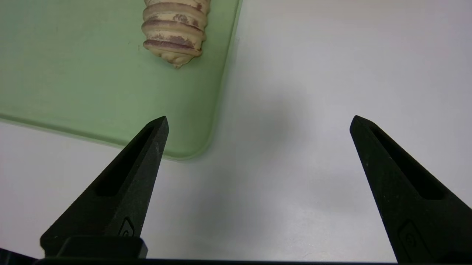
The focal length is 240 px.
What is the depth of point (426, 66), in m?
0.233
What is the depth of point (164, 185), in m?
0.253
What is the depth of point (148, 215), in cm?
25.3
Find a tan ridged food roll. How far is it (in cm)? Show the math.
Location: (174, 17)
Edge pixels: (141, 29), (205, 35)
Size in the image = √((205 − 141)² + (35 − 29)²) = 64 px
True size ≈ 6.2 cm
Distance = focal length × true size / size in the image = 240 × 6.2 / 64 = 23.2 cm
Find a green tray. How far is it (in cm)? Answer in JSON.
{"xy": [87, 85], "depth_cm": 27.3}
